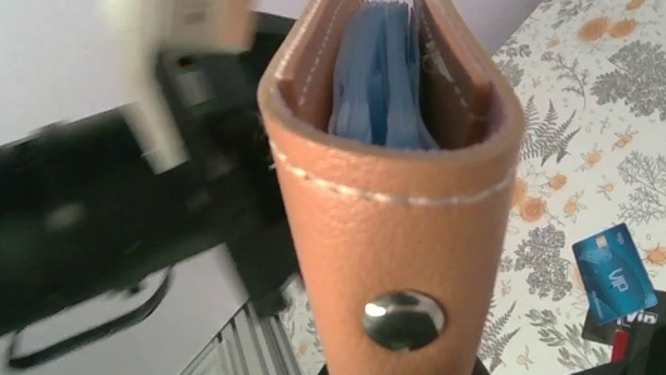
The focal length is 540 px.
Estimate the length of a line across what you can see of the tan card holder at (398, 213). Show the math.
Actual size ≈ 1.9 cm
Edge pixels: (293, 240), (512, 185)
Size in the image = √((512 − 293)² + (240 − 185)²) = 226 px
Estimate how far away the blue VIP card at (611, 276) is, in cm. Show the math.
Actual size ≈ 8.1 cm
Edge pixels: (595, 234), (627, 315)
Size in the image = √((627 − 595)² + (315 − 234)²) = 87 px
Depth = focal length × actual size ÷ size in the image = 540 × 8.1 ÷ 87 = 50.3 cm
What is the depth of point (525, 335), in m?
0.498
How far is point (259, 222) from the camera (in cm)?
17.4
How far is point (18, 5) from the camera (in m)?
0.545
